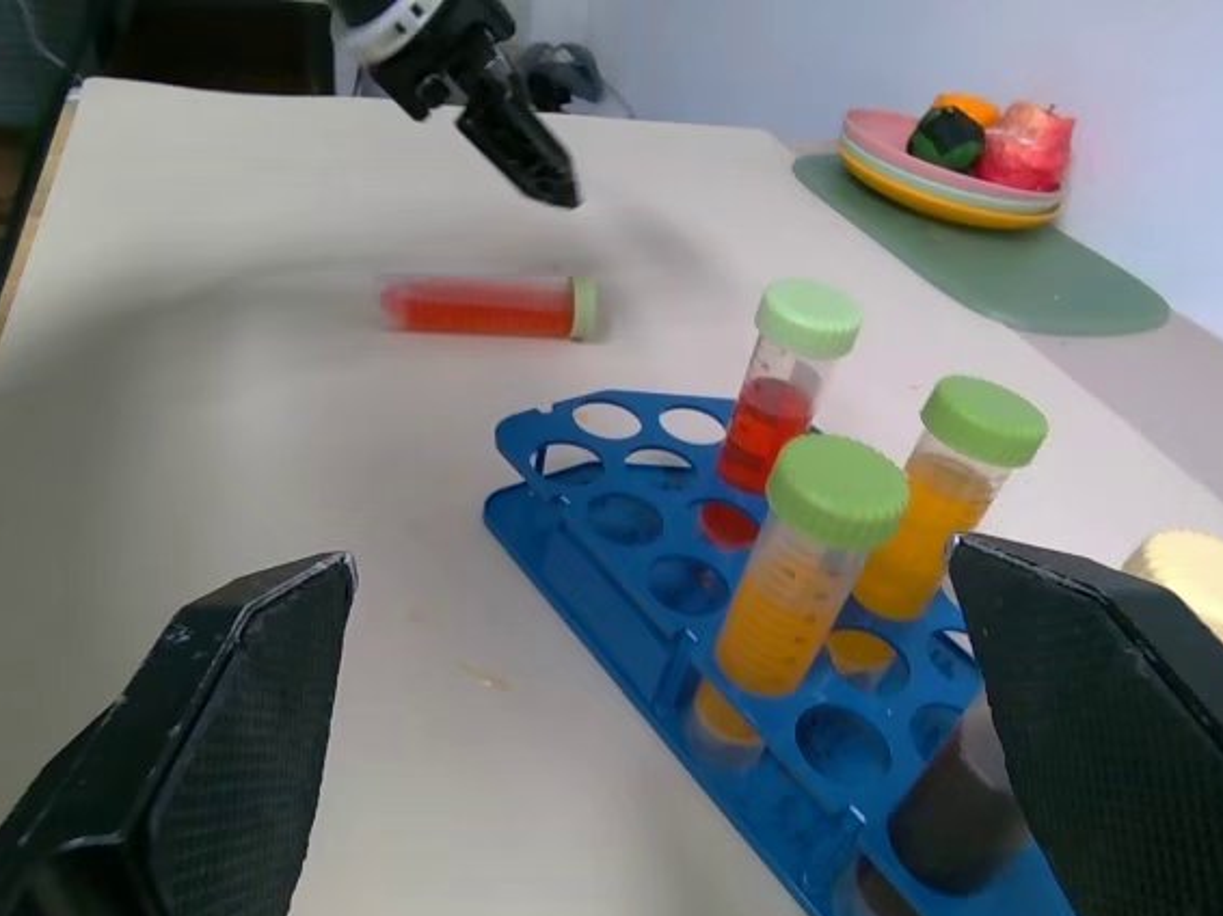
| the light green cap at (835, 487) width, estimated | 3.3 centimeters |
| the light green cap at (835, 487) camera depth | 21.4 centimeters |
